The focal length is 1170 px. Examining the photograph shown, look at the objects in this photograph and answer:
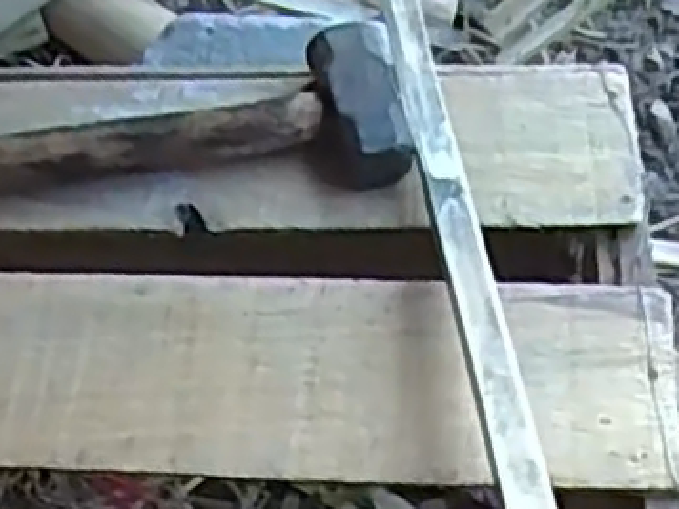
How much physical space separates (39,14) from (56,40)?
28 mm

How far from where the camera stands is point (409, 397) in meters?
0.485

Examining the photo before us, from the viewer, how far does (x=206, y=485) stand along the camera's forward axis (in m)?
0.818

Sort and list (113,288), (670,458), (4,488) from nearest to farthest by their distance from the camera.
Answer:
1. (670,458)
2. (113,288)
3. (4,488)

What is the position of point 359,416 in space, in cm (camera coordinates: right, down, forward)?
(0.8, 6.7, 48.4)

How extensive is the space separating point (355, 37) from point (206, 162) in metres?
0.092

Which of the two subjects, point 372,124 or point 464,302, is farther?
point 372,124

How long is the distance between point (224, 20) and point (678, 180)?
0.385 meters

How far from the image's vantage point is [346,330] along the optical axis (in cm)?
50.2

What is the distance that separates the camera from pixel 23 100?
588mm

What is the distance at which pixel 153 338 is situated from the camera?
19.91 inches

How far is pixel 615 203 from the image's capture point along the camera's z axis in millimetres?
528

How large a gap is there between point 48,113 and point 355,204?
0.544 feet

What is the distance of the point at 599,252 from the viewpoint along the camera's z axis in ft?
1.736

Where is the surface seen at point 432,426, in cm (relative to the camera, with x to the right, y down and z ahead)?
(3.8, 7.0, 47.7)

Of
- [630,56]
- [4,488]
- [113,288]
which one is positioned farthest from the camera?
[630,56]

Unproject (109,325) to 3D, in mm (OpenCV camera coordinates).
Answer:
(-100, 31, 508)

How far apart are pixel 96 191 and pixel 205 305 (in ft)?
0.279

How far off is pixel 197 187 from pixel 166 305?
6.6 cm

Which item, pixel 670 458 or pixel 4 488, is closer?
pixel 670 458

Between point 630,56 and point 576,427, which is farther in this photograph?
point 630,56

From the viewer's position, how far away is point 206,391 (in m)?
0.495

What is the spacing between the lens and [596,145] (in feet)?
1.786
